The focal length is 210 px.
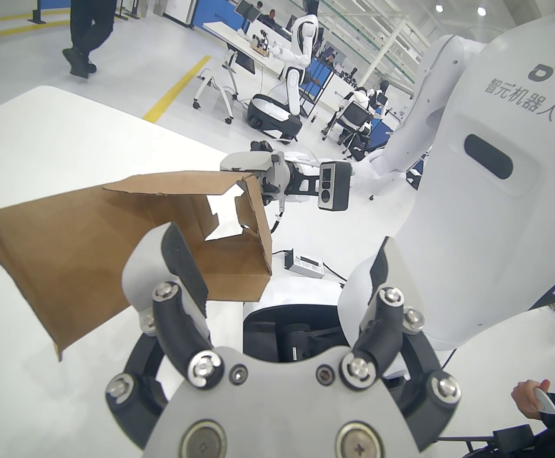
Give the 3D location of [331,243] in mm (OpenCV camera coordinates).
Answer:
(457, 132, 1957)

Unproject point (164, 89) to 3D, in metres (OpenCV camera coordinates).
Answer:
(-1.387, -1.628, 2.321)

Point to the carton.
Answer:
(86, 242)

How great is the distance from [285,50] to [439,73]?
94.19 inches

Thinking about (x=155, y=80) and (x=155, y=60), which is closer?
(x=155, y=80)

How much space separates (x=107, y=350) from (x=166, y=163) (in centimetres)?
45.0

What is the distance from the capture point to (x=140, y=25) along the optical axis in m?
3.356

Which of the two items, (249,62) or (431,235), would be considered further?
(249,62)

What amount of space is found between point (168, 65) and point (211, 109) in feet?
3.790

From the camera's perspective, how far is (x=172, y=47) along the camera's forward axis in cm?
338.5

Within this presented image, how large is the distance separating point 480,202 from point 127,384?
1.032 feet

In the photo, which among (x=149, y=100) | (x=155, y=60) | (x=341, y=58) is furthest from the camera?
(x=341, y=58)

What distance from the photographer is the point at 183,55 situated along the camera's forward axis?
3365mm

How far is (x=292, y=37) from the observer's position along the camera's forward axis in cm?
215.7

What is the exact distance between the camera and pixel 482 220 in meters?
0.213

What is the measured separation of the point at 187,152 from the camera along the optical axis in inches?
24.30

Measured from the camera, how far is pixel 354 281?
1.499 ft

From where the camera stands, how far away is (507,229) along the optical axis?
0.186m
